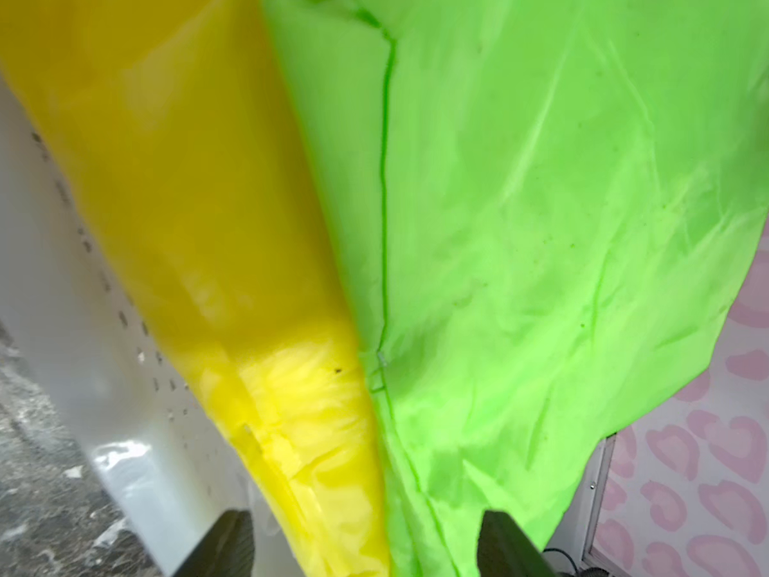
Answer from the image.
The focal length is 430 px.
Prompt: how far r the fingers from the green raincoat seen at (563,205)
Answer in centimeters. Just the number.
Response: 9.0

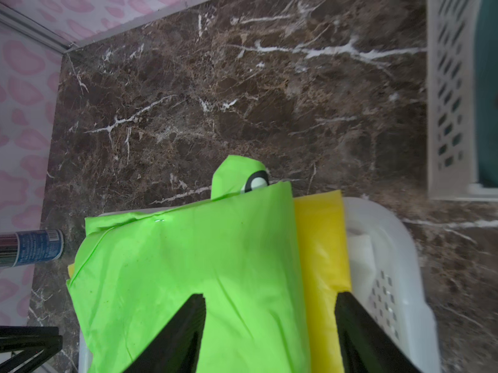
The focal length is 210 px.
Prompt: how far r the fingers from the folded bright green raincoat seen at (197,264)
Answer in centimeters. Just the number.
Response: 6.9

